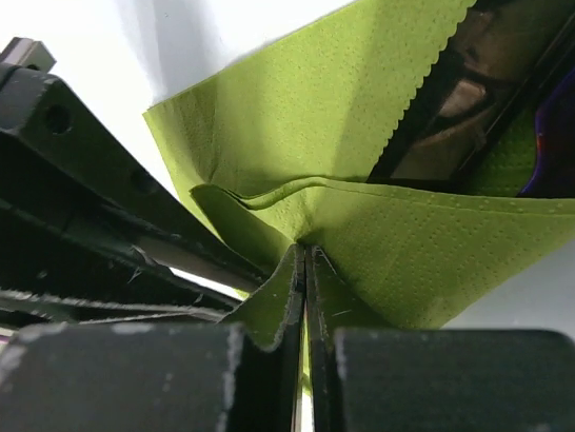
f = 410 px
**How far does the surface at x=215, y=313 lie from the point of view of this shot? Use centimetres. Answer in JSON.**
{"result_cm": 17.0}

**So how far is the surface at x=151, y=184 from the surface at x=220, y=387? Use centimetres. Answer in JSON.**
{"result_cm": 13.0}

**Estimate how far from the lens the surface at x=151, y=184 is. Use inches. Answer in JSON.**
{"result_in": 6.0}

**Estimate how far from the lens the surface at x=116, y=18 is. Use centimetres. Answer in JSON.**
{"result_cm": 18.9}

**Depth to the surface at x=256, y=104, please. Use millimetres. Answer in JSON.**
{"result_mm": 140}

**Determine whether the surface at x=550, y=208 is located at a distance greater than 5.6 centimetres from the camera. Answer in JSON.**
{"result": true}

